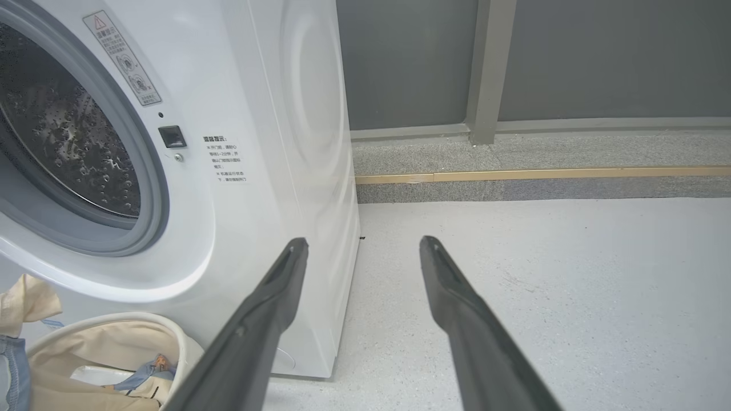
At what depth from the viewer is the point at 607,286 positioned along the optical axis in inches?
25.25

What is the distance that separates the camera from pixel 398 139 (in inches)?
47.71

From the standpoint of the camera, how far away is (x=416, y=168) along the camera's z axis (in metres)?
1.00

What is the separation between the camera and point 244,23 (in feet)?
0.77

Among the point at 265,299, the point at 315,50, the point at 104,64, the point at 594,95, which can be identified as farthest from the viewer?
the point at 594,95

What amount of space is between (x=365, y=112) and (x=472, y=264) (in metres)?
0.75

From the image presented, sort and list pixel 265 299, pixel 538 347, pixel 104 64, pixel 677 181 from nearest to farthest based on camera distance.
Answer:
pixel 265 299 < pixel 104 64 < pixel 538 347 < pixel 677 181

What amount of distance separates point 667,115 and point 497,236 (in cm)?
93.4

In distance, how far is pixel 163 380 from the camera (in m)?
0.41

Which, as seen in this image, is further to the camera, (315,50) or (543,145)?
(543,145)

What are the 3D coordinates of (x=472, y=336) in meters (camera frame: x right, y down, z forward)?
(0.027, 0.033, 0.070)

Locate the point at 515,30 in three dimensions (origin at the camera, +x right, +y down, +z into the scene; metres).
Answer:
(0.526, -0.599, 0.954)

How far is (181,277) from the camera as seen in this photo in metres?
0.41

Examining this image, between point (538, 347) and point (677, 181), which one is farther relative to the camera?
point (677, 181)

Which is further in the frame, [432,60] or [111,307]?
[432,60]

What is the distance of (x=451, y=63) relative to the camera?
104.8 centimetres

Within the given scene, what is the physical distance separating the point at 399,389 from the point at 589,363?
358 millimetres

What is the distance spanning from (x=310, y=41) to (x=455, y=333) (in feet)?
1.38

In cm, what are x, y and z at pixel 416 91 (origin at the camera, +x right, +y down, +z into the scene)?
(20.6, -44.6, 111.4)

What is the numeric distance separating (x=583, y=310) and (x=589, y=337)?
6.9 centimetres

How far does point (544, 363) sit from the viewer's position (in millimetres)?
511

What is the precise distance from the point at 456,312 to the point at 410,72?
1.14 meters

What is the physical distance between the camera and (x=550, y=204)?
0.94 m
